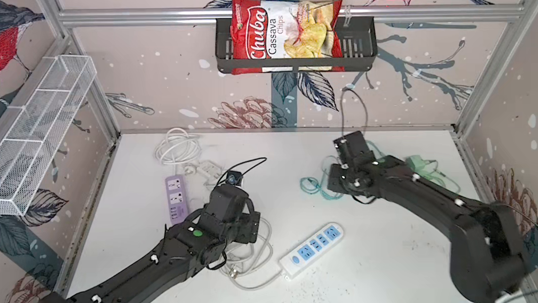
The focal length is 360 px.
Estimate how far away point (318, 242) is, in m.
0.944
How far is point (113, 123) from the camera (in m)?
1.253
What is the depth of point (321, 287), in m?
0.893
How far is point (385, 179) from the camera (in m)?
0.667
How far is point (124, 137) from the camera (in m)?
1.244
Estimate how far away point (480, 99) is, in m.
1.183
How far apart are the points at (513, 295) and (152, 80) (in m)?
1.037
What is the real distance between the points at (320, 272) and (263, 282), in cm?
14.5
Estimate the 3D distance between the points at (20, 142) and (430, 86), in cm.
114.4
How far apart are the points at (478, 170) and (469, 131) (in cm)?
15.1
